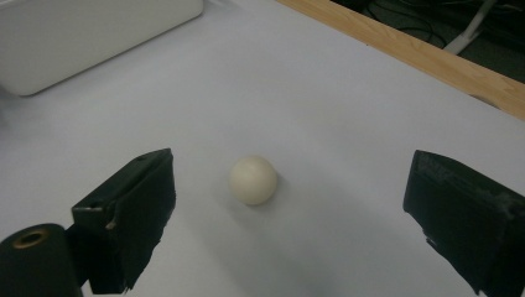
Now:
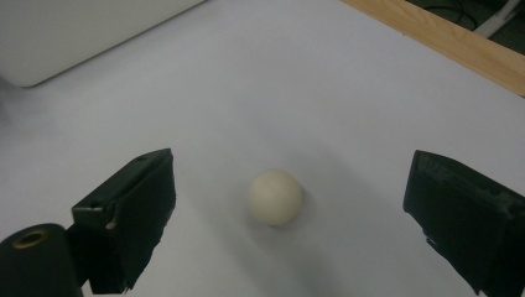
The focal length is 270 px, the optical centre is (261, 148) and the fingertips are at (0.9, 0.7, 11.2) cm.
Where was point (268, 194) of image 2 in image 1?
[247, 175]
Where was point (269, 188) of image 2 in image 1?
[247, 170]
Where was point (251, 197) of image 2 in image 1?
[233, 179]
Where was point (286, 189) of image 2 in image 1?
[262, 171]
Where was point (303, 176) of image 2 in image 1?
[281, 164]
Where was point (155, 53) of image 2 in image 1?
[147, 65]
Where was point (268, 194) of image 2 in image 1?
[246, 176]
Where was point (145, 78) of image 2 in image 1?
[138, 87]
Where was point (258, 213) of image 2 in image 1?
[238, 194]
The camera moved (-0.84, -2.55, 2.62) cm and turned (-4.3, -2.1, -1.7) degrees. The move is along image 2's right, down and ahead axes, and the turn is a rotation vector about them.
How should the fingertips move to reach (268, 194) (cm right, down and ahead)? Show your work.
Same point in image 1: (247, 175)
Lens distortion: small
Without the rotation = (247, 175) rotated by (4.3, 2.1, 1.7) degrees = (256, 154)
Parallax in y = 154 - 194 = -40 px
Pixels from centre = 154 - 148 = 6 px
Depth = (focal length · move down - pixels from centre · move ahead) / parallax = (270 · (-2.55) - 6 · 2.62) / (-40) = (-688.5 - 15.72) / (-40) = -704.22 / (-40) = 17.6 cm
Right of the camera = (x - centre x) · depth / focal length = (268 - 261) · 17.6 / 270 = 0.5 cm
Down from the camera = (y - centre y) · depth / focal length = (194 - 148) · 17.6 / 270 = 3.0 cm
From the fingertips = (right, down, depth) - fingertips = (0.5, 3.0, 17.6) - (0.9, 0.7, 11.2) = (-0.4, 2.3, 6.4) cm
Would closing now pinch that exact spot? no
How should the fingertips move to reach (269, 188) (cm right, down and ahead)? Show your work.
Same point in image 1: (247, 170)
Lens distortion: small
Without the rotation = (247, 170) rotated by (4.3, 2.1, 1.7) degrees = (257, 149)
Parallax in y = 149 - 188 = -39 px
Pixels from centre = 149 - 148 = 1 px
Depth = (focal length · move down - pixels from centre · move ahead) / parallax = (270 · (-2.55) - 1 · 2.62) / (-39) = (-688.5 - 2.62) / (-39) = -691.12 / (-39) = 17.7 cm
Right of the camera = (x - centre x) · depth / focal length = (269 - 261) · 17.7 / 270 = 0.5 cm
Down from the camera = (y - centre y) · depth / focal length = (188 - 148) · 17.7 / 270 = 2.6 cm
From the fingertips = (right, down, depth) - fingertips = (0.5, 2.6, 17.7) - (0.9, 0.7, 11.2) = (-0.4, 1.9, 6.5) cm
Would closing now pinch that exact spot? no
